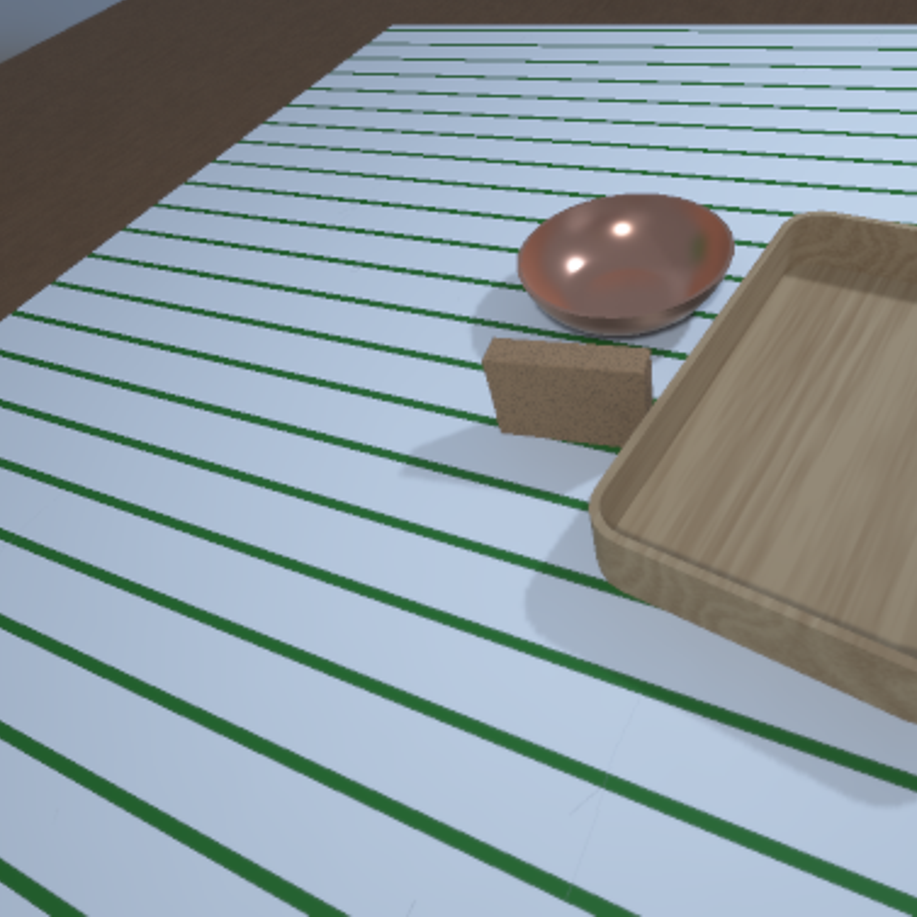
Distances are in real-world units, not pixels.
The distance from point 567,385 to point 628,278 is 15.8 cm.
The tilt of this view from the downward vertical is 44 degrees.
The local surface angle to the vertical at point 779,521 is 90 degrees.
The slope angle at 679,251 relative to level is 41 degrees.
